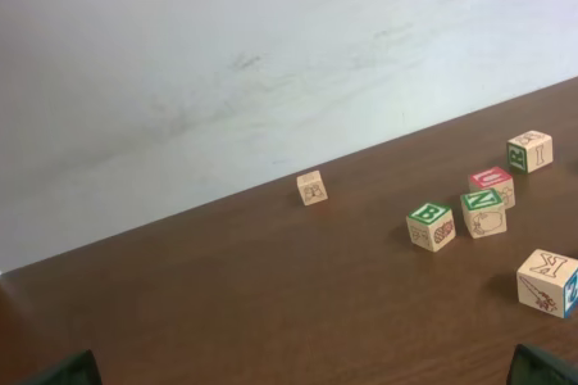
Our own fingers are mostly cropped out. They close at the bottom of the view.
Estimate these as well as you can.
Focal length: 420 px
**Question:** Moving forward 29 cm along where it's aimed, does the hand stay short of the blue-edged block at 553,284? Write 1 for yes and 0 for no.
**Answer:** 0

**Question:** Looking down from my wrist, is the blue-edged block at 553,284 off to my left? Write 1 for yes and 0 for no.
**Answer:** 0

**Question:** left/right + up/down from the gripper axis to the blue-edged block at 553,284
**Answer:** right 15.9 cm, down 8.2 cm

